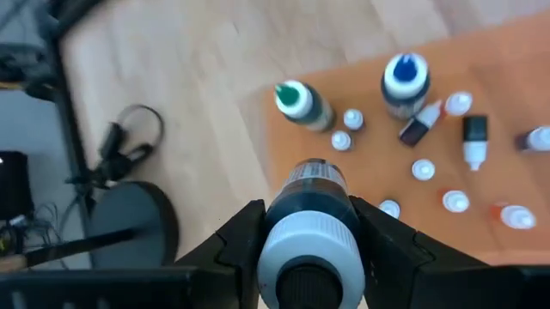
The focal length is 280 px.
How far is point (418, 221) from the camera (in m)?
0.271
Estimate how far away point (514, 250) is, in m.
0.240
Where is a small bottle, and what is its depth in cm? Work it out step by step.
Location: (421, 124)
Endpoints: (403, 143), (440, 101)
Apparent size = √((440 − 403)² + (143 − 101)²) = 56 px
Physical size ≈ 5.6 cm
Distance = focal length × physical size ÷ apparent size = 280 × 5.6 ÷ 56 = 28.0 cm
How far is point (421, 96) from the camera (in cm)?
20.8
